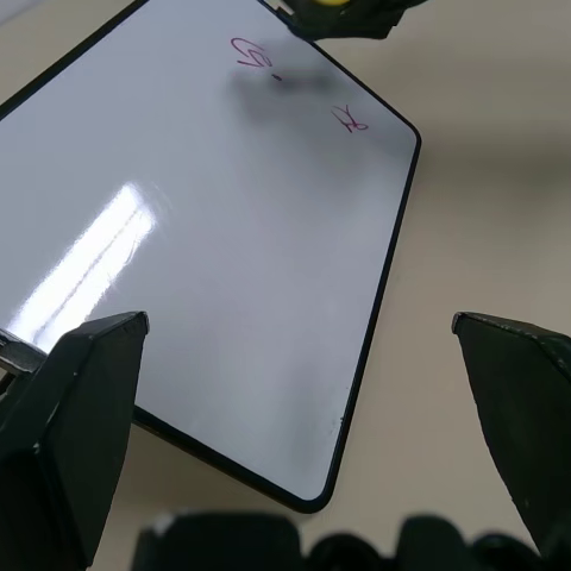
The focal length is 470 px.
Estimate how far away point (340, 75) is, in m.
0.32
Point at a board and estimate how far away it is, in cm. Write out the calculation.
Pixel: (196, 173)
Opposite edges: (3, 104), (376, 311)
Span in pixels = sqrt((376 - 3)**2 + (311 - 104)**2) = 427 px
Real span ~ 19.0 cm
Depth = focal length * real span / span in pixels = 470 * 19.0 / 427 = 20.9 cm
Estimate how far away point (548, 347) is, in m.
0.07
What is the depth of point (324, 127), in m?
0.28
